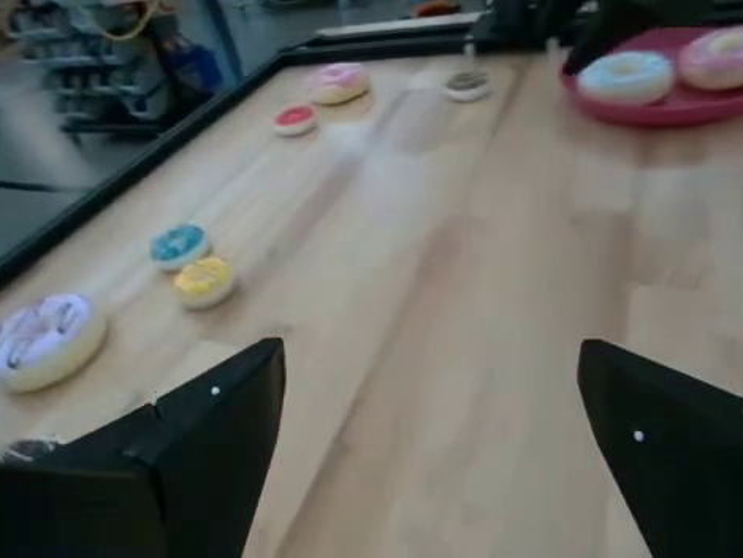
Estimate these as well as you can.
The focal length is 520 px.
Q1. Looking through the wrist camera, do I go up or down to face the pink plate @ <693, 107> head-on?
A1. Up

Q2. How far do I shift left or right to line up with the pink plate @ <693, 107> in cm?
A2. Right 23.8 cm

Q3. What is the projected distance from the fingertips to the white-iced donut @ <45, 343> along the approach direction in cm?
A3. About 21.5 cm

Q4. Need depth of the pink plate @ <693, 107> from the camera. In cm, please.
A4. About 41.9 cm

Q5. State the lateral offset of the white-iced donut @ <45, 343> with respect to the gripper tips. In cm, please.
A5. Left 24.6 cm

